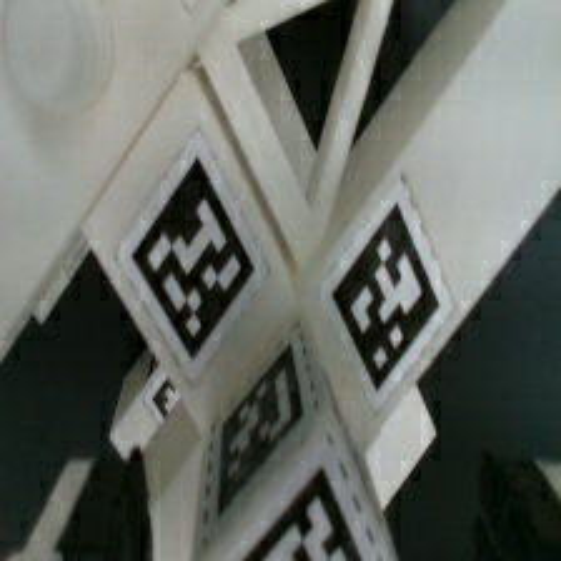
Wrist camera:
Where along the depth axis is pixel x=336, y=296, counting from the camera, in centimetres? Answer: Around 10.1cm.
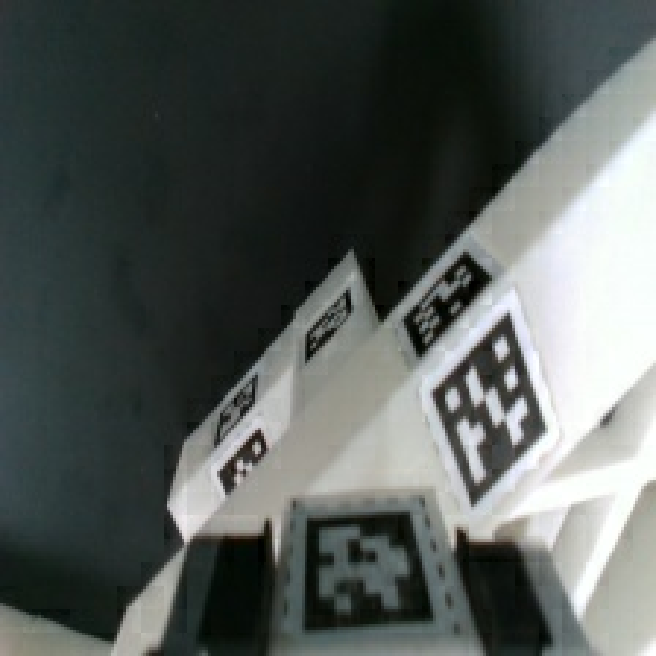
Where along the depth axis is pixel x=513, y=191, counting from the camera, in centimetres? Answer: Around 12.2cm.
